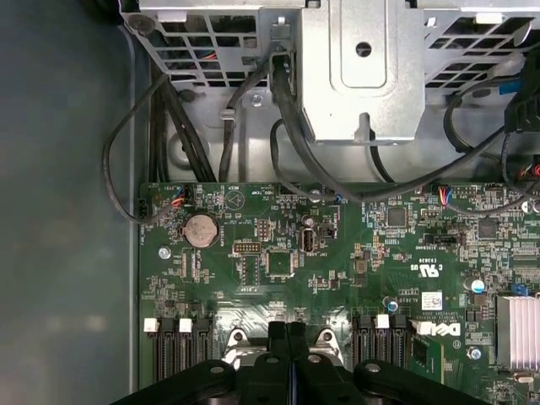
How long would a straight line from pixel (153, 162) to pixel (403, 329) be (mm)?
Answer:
192 mm
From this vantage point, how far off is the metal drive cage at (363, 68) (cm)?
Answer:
13.0 cm
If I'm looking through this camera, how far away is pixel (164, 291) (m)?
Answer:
0.210 m
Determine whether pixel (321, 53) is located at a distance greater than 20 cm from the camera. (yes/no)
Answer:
no
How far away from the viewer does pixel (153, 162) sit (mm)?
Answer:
223 mm
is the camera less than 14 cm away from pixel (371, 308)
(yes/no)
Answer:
no
